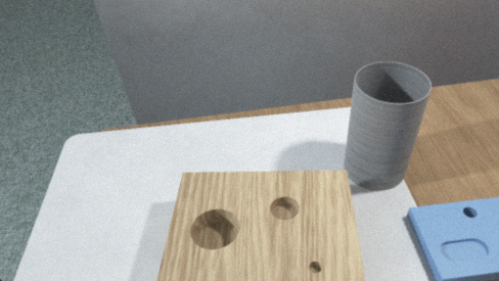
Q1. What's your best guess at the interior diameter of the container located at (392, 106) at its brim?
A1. about 7.8 centimetres

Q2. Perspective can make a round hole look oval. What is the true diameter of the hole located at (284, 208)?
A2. about 3.0 centimetres

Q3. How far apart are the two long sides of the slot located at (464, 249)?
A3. about 2.4 centimetres

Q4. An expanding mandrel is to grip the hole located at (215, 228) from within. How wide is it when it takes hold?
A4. about 4.9 centimetres

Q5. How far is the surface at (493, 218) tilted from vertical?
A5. about 90 degrees

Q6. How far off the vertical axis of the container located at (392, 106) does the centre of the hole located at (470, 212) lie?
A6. about 12.5 centimetres

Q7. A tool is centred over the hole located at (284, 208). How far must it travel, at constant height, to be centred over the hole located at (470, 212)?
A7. about 20.8 centimetres

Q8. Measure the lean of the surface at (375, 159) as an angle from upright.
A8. about 1 degree

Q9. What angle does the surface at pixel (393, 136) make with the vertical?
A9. about 0 degrees

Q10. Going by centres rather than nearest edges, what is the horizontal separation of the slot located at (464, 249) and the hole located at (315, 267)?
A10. about 16.2 centimetres

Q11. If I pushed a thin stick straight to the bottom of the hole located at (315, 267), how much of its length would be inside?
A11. about 0.7 centimetres

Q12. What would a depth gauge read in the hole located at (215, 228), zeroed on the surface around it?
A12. about 2.3 centimetres

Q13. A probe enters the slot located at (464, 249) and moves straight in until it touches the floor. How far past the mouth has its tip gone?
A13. about 0.4 centimetres

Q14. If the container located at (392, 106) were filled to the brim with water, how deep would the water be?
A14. about 12.6 centimetres

